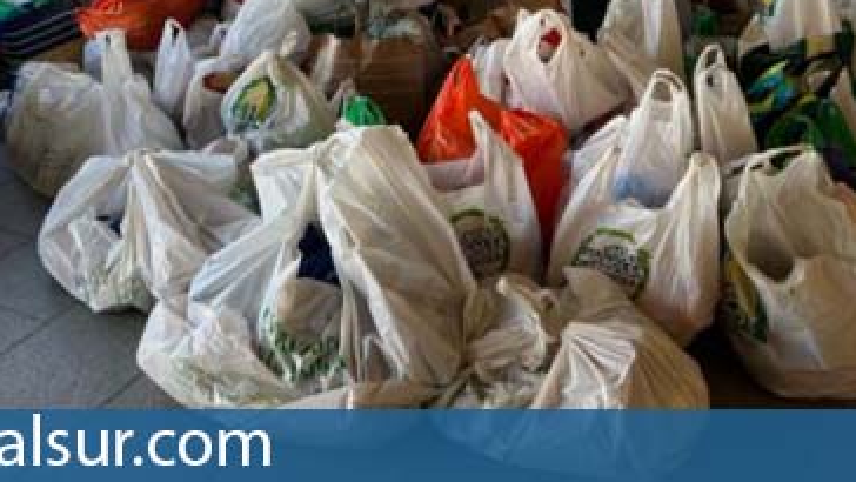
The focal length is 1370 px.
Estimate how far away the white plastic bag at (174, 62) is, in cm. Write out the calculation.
Edge pixels: (184, 27), (160, 106)
True size ≈ 22.8 cm
Apparent size = √((184 - 160)² + (106 - 27)²) = 83 px
Distance = focal length × true size / apparent size = 1370 × 22.8 / 83 = 376.3 cm
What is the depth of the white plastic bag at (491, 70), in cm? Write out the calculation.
Edge pixels: (501, 37), (498, 102)
True size ≈ 15.9 cm
Apparent size = √((501 - 498)² + (102 - 37)²) = 65 px
Distance = focal length × true size / apparent size = 1370 × 15.9 / 65 = 335.1 cm
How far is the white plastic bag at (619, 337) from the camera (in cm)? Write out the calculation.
Edge pixels: (530, 405), (709, 403)
True size ≈ 30.2 cm
Apparent size = √((709 - 530)² + (405 - 403)²) = 179 px
Distance = focal length × true size / apparent size = 1370 × 30.2 / 179 = 231.1 cm
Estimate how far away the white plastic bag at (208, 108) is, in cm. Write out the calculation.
Edge pixels: (216, 58), (193, 148)
True size ≈ 24.8 cm
Apparent size = √((216 - 193)² + (148 - 58)²) = 93 px
Distance = focal length × true size / apparent size = 1370 × 24.8 / 93 = 365.3 cm
